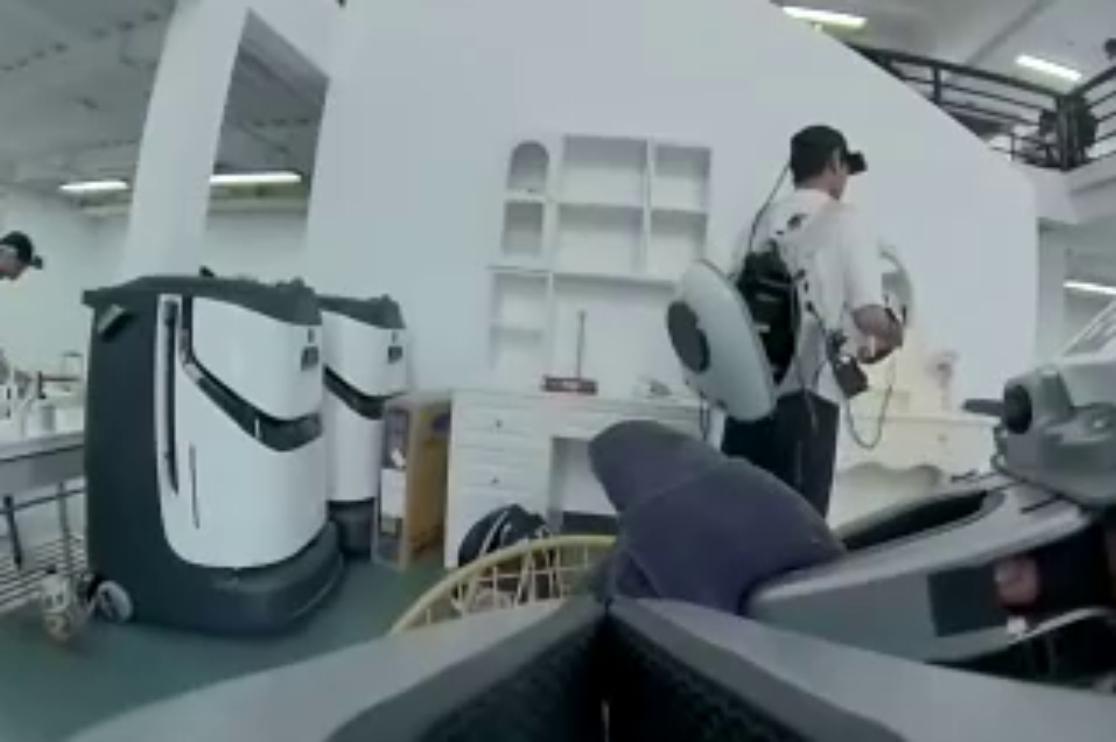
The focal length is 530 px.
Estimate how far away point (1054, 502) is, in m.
0.131
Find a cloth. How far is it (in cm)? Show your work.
Location: (704, 512)
Endpoints: (612, 505), (837, 539)
Size in the image = sqrt((837 - 612)**2 + (539 - 505)**2) = 228 px
Actual size ~ 8.0 cm
Depth = focal length * actual size / size in the image = 530 * 8.0 / 228 = 18.6 cm
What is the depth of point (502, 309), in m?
2.407
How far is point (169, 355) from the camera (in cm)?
124.7
